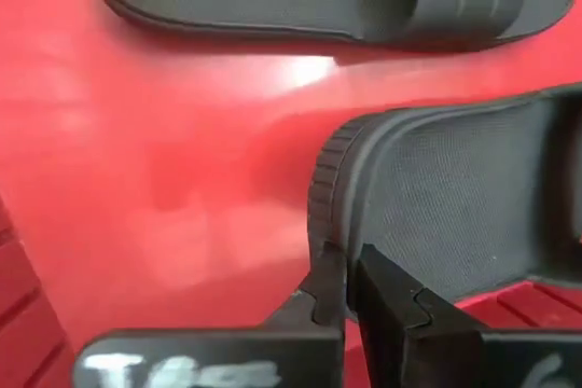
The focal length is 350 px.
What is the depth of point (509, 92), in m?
0.226
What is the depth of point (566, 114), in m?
0.180
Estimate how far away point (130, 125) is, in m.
0.177
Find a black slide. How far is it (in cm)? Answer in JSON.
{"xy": [425, 25], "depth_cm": 16.5}
